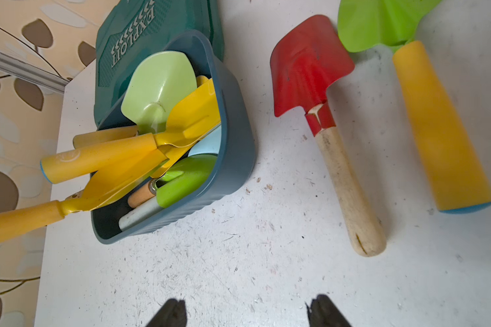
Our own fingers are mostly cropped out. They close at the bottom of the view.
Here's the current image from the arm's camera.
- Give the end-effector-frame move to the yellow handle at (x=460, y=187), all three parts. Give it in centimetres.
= right: 12.2; up: 3.1; forward: 5.0
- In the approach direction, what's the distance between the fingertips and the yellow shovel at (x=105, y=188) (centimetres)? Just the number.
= 12.5
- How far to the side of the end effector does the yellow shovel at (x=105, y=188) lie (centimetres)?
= left: 13.2
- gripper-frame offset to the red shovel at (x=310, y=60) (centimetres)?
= right: 5.5; up: 9.1; forward: 14.4
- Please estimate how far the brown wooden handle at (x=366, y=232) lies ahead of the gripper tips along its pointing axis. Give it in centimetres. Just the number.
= 5.9
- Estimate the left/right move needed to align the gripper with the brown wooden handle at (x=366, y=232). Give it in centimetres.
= right: 8.2
